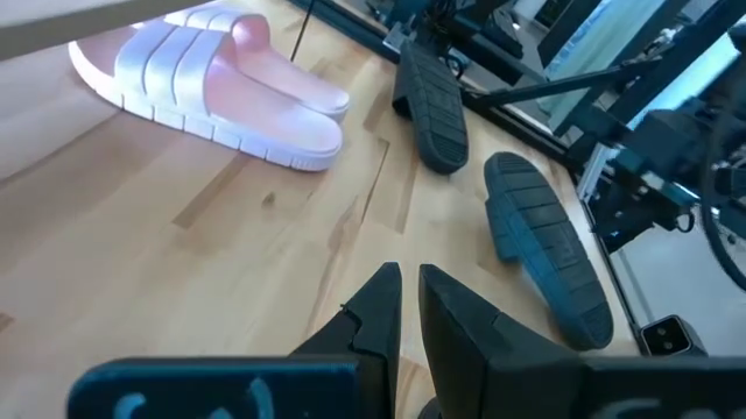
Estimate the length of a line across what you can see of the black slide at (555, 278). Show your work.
True size ≈ 22.4 cm
Endpoints: (491, 158), (593, 348)
Size in pixels = √((593 − 491)² + (348 − 158)²) = 216 px
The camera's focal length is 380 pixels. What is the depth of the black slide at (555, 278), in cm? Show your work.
Depth = focal length × true size ÷ size in pixels = 380 × 22.4 ÷ 216 = 39.4 cm
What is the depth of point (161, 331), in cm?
21.6
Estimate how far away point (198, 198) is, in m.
0.293
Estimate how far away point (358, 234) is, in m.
0.350
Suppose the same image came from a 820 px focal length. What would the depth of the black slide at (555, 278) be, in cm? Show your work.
Depth = focal length × true size ÷ size in pixels = 820 × 22.4 ÷ 216 = 85.0 cm
